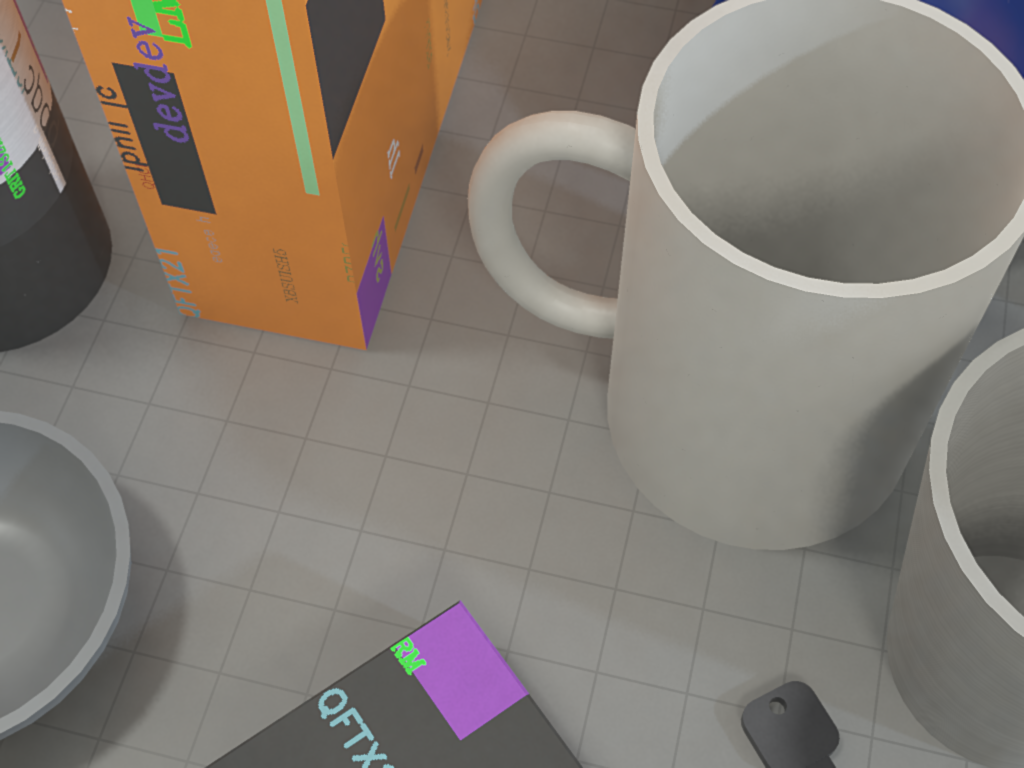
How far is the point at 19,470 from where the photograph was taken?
33.8 centimetres

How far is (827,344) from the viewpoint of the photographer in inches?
10.25

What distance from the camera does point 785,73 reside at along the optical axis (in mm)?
304

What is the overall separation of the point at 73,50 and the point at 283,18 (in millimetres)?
182

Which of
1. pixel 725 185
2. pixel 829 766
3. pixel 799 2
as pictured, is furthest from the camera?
pixel 725 185

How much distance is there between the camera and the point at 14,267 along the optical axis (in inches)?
13.61

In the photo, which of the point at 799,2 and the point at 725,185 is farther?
the point at 725,185

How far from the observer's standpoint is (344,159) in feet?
1.022

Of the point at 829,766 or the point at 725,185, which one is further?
the point at 725,185

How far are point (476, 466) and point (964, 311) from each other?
5.24 inches

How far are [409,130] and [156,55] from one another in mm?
94

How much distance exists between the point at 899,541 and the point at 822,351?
97mm

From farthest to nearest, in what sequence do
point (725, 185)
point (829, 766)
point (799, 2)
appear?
point (725, 185), point (829, 766), point (799, 2)

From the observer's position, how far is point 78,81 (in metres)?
0.418

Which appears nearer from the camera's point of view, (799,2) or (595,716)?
(799,2)

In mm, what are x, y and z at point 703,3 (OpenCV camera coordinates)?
(59, -116, 432)

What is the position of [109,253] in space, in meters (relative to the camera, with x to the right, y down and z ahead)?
(-0.109, -0.035, 0.383)

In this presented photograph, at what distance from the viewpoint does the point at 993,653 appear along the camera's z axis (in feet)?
0.834

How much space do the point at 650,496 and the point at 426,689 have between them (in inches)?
3.16

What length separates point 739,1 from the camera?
284mm

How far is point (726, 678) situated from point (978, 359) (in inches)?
3.94

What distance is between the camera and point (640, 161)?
266 millimetres

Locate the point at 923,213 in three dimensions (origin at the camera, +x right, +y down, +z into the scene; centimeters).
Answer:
(9.3, -3.8, 31.9)
